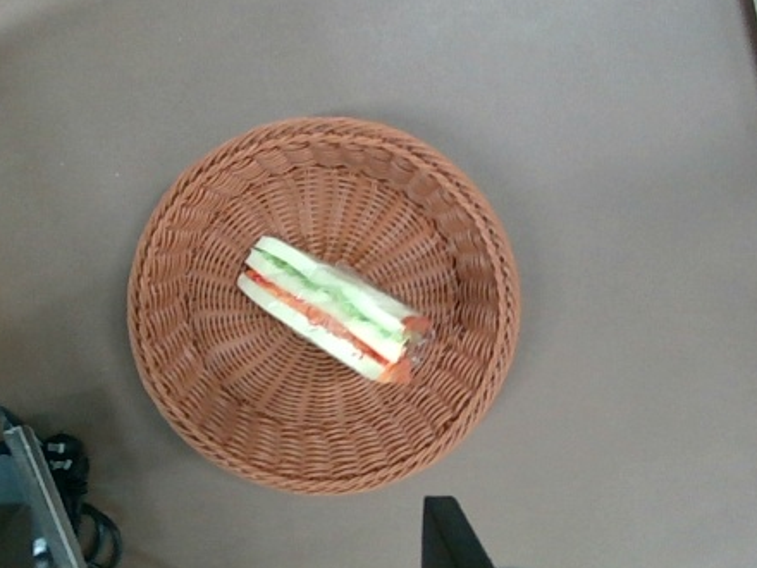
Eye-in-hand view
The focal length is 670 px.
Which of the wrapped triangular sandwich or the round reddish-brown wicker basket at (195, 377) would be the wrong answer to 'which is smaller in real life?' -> the round reddish-brown wicker basket
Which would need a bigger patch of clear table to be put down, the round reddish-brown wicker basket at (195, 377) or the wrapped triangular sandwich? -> the round reddish-brown wicker basket
